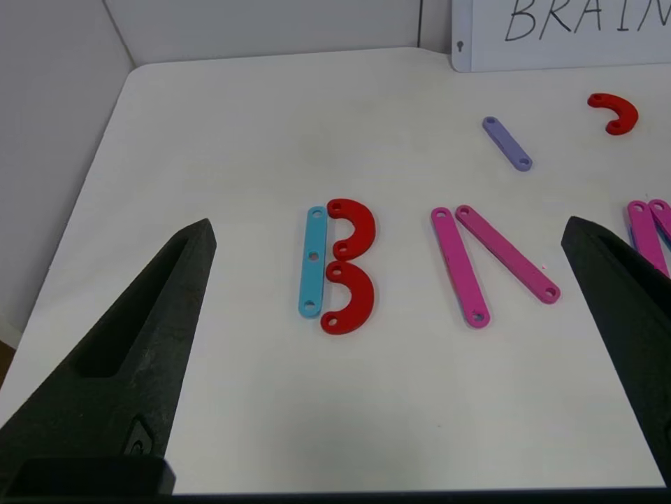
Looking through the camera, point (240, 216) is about 46 cm away.
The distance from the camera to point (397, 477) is 31 cm.
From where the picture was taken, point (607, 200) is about 42 cm away.
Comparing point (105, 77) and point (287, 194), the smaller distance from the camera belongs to point (287, 194).
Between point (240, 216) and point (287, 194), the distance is 5 cm.
